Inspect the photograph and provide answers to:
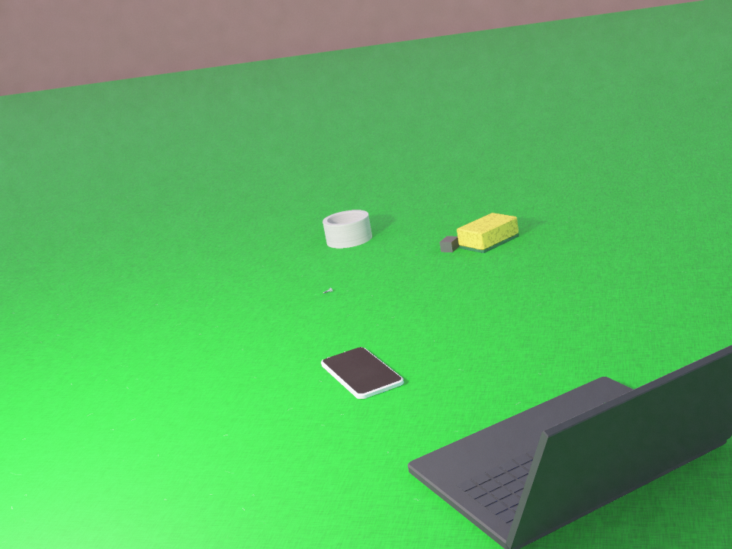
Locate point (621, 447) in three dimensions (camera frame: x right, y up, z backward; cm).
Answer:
(24.3, -16.6, -93.6)

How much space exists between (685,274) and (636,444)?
0.661 metres

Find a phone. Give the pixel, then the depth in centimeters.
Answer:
(362,373), 138.4 centimeters

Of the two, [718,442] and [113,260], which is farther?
[113,260]

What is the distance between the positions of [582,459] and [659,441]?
0.391 feet

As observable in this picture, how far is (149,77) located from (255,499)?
426.1 centimetres

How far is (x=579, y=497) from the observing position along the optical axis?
965 millimetres

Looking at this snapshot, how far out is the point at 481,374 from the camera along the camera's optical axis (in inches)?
52.66

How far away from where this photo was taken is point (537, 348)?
4.537ft

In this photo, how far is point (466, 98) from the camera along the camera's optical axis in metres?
3.157

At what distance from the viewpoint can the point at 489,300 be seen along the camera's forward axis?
62.07 inches

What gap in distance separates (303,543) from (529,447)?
11.03 inches

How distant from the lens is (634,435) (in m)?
0.932

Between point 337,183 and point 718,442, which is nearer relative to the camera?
point 718,442

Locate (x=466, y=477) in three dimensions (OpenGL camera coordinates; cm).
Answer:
(11.1, -22.5, -108.6)

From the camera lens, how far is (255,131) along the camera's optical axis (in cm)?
323.1

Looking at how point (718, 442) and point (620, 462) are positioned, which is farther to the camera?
point (718, 442)

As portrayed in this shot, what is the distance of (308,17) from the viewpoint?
15.824 ft
